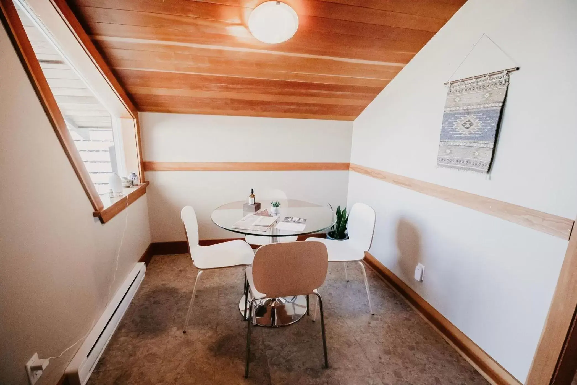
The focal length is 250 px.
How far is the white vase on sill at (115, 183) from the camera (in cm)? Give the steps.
Endpoints: (113, 172), (117, 196)
Physical size ≈ 20.4 cm
Apparent size = √((117 − 113)² + (196 − 172)²) = 24 px
Distance = focal length × physical size / apparent size = 250 × 20.4 / 24 = 212.5 cm
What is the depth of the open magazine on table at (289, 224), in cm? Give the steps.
Endpoints: (278, 222), (305, 225)
Physical size ≈ 21.1 cm
Apparent size = √((305 − 278)² + (225 − 222)²) = 27 px
Distance = focal length × physical size / apparent size = 250 × 21.1 / 27 = 195.4 cm
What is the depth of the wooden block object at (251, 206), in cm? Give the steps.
Endpoints: (242, 207), (260, 207)
Physical size ≈ 15.6 cm
Apparent size = 260 − 242 = 18 px
Distance = focal length × physical size / apparent size = 250 × 15.6 / 18 = 216.7 cm
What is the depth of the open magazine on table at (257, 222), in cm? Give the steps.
Endpoints: (232, 226), (277, 217)
Physical size ≈ 34.6 cm
Apparent size = √((277 − 232)² + (226 − 217)²) = 46 px
Distance = focal length × physical size / apparent size = 250 × 34.6 / 46 = 188.0 cm
